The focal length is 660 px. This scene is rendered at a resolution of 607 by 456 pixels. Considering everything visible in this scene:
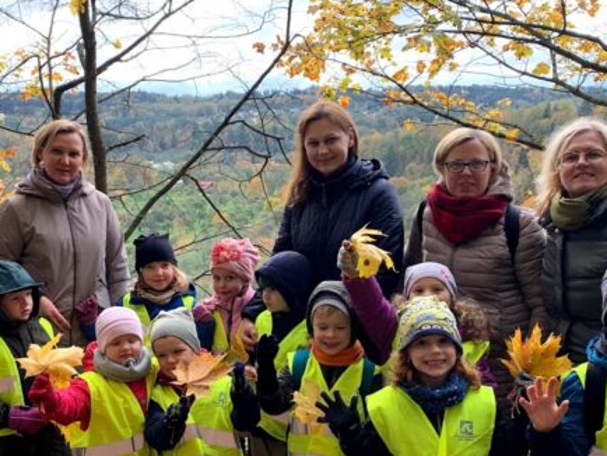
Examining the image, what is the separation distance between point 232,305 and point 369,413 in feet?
4.10

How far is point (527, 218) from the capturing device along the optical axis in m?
3.03

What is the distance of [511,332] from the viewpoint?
294 centimetres

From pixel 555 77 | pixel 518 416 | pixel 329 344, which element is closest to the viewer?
pixel 518 416

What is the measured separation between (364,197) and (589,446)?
1462 mm

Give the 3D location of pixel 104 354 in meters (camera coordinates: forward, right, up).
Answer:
(2.89, -0.90, -0.57)

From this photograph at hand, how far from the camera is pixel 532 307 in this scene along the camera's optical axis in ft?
9.73

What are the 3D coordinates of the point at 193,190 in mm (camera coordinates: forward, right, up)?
(7378, -1237, 406)

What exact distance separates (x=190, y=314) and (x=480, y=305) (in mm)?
1408

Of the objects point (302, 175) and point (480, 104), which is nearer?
point (302, 175)

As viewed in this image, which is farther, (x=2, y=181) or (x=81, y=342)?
(x=2, y=181)

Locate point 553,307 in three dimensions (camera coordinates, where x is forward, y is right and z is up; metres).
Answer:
(2.83, 1.05, -0.34)

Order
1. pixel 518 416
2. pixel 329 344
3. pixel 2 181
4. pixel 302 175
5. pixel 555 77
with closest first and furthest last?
1. pixel 518 416
2. pixel 329 344
3. pixel 302 175
4. pixel 555 77
5. pixel 2 181

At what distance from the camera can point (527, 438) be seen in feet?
7.28

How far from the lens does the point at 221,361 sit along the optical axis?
277 centimetres

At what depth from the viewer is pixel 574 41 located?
907cm

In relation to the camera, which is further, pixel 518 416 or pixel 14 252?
pixel 14 252

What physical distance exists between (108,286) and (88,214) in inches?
17.5

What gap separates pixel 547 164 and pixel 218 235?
15.8 ft

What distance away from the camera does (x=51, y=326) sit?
3390mm

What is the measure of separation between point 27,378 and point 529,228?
98.6 inches

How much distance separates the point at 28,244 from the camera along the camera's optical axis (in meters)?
3.43

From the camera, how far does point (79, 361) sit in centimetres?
254
